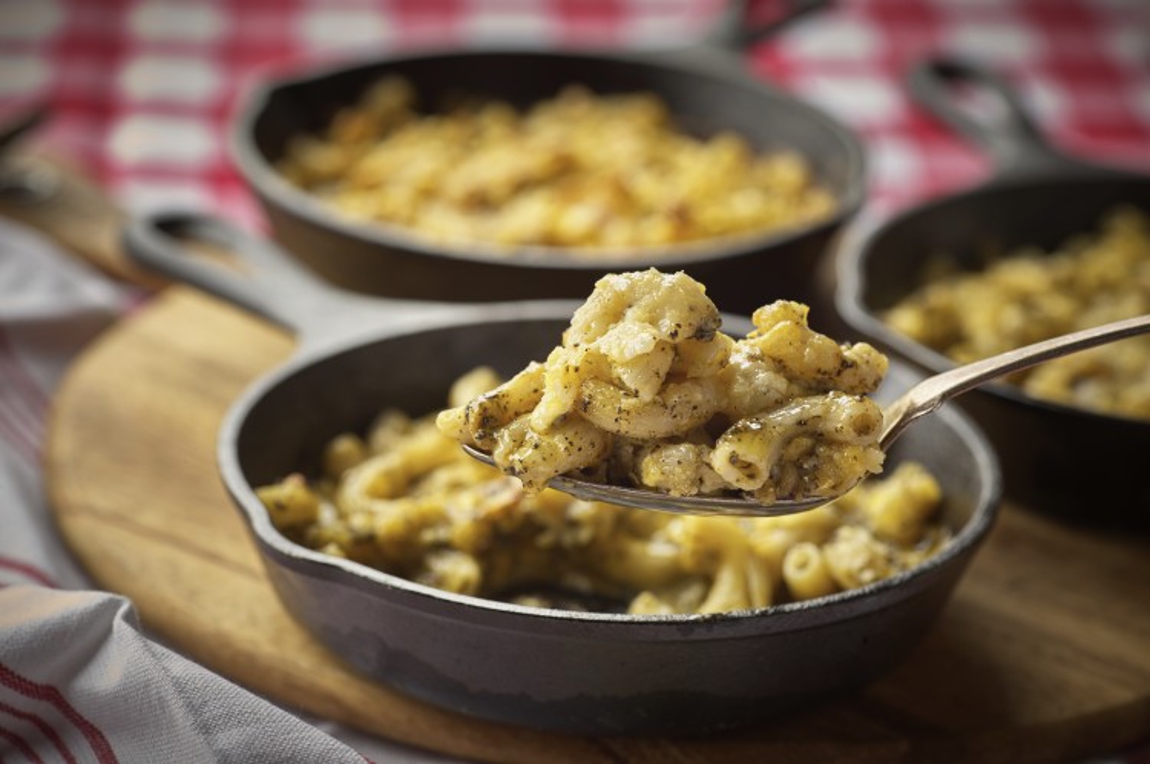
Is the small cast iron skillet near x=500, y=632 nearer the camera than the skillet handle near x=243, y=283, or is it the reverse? The small cast iron skillet.
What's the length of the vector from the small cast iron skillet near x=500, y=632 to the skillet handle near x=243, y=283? Approximately 14.2 cm.
